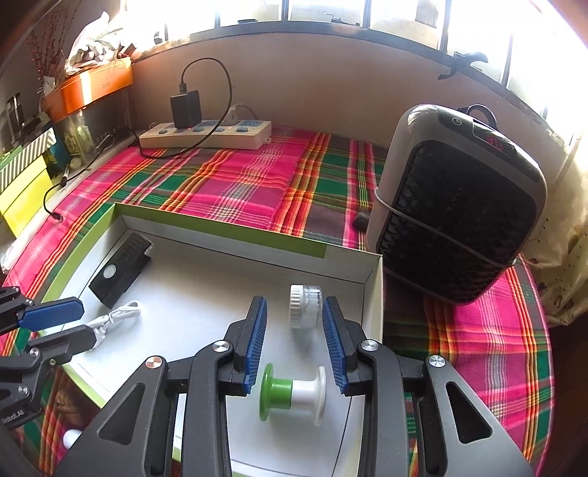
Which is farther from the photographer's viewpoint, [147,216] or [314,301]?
[147,216]

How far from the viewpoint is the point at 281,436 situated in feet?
0.308

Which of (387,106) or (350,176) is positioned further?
(387,106)

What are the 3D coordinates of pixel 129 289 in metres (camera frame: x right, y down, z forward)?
(-0.133, 0.035, 0.149)

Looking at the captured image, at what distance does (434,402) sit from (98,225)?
0.836ft

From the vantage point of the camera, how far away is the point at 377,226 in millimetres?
150

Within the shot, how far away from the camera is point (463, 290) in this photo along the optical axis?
127 millimetres

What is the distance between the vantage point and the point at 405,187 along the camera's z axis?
0.119 metres

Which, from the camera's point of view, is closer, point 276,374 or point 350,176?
point 276,374

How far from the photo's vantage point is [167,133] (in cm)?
32.3

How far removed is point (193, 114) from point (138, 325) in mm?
352

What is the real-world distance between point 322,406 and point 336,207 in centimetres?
18.6

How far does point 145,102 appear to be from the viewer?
37.4cm

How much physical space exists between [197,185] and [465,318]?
12.21 inches

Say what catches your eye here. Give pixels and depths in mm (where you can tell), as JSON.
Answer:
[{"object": "green-and-white spool", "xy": [294, 393], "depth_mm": 91}, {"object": "orange box", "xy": [96, 86]}, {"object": "grey-and-black heater", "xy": [456, 205], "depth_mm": 104}, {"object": "black charger", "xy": [185, 108], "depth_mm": 300}, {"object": "small white jar", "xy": [304, 308], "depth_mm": 123}, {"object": "power strip", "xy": [203, 130], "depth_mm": 316}]

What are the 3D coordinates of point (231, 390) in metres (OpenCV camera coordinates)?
(-0.021, 0.050, 0.065)

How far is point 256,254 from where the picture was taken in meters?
0.168

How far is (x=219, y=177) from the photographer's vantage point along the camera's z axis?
0.258 meters
